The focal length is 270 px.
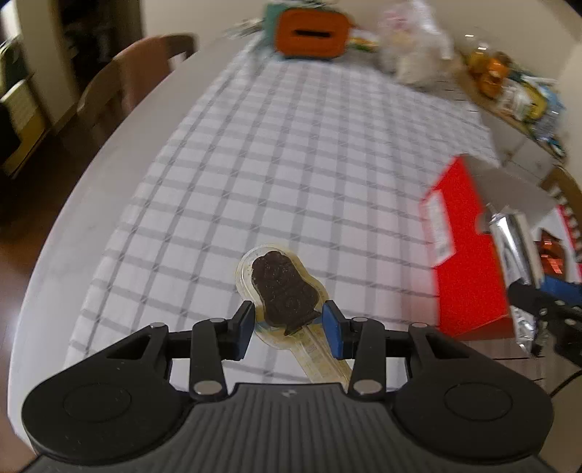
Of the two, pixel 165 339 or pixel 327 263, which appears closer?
pixel 165 339

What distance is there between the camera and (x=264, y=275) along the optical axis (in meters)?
0.16

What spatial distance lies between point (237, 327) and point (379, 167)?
371mm

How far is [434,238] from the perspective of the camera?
32.9cm

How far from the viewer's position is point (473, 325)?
22.2 cm

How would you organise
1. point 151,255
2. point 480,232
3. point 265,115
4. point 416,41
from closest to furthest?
point 480,232, point 151,255, point 265,115, point 416,41

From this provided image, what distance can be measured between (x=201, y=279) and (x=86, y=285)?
14.4 centimetres

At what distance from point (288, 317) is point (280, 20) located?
605 mm

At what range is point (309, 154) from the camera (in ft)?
1.28

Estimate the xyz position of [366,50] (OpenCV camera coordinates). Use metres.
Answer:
(0.244, -0.597, 0.665)

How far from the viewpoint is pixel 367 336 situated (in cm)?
8.7

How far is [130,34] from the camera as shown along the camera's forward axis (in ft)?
5.54

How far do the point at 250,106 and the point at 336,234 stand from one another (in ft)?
0.93

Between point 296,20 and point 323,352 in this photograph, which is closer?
point 323,352

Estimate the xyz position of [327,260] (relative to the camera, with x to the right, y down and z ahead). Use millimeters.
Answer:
(45, 21, 307)

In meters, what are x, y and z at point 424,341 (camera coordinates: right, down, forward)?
(0.046, 0.034, 0.080)

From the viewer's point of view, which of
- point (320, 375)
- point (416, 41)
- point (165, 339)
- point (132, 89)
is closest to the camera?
point (165, 339)

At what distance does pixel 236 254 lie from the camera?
0.971 ft

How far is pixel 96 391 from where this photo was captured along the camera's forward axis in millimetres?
48

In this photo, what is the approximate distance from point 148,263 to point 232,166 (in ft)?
0.56

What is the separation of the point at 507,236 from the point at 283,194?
26.2cm

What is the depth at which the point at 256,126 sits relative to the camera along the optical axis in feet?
1.33

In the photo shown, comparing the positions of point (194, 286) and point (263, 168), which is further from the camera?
point (263, 168)
